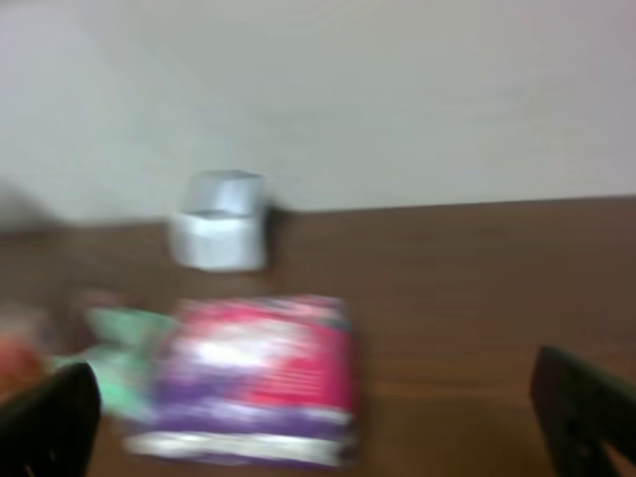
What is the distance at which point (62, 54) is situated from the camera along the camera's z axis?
59.4 centimetres

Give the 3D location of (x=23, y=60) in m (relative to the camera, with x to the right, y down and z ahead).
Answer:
(-0.431, -0.261, 0.608)

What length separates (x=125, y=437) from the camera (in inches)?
12.52

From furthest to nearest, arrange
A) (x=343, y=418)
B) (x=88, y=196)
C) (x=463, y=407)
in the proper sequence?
(x=88, y=196) > (x=463, y=407) > (x=343, y=418)

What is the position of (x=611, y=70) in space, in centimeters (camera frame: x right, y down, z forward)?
(33.4, -19.1, 49.5)

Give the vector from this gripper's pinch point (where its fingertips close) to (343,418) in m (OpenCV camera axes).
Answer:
(0.018, 0.072, 0.160)

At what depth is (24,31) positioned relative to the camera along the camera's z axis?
58.8cm

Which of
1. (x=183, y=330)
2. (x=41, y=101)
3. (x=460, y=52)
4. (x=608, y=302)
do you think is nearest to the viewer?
(x=183, y=330)

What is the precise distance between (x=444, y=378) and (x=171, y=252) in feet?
1.314

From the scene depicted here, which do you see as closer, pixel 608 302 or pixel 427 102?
pixel 608 302

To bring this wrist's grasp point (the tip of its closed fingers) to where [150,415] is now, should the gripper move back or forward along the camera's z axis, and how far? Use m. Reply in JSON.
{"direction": "forward", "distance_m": 0.174}

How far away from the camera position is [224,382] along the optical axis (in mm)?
275

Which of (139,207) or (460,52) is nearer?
(460,52)

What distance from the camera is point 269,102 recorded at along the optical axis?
0.577 meters

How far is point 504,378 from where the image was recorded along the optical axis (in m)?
0.322

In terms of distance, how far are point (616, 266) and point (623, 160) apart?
0.190m

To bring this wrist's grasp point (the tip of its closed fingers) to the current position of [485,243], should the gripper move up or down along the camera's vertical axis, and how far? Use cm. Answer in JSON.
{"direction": "up", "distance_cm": 2.9}

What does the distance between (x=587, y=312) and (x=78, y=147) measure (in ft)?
2.300

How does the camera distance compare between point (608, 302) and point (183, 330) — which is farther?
point (608, 302)

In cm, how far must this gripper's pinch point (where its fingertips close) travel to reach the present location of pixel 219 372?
20.4

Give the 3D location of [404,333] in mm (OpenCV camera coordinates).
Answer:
(76, 83, 380)

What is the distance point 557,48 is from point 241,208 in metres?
0.406

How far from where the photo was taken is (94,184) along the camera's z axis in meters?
0.687

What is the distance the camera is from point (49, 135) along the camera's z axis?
0.658 m

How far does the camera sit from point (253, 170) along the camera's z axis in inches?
24.68

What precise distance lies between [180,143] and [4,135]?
309 millimetres

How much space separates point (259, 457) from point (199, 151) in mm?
467
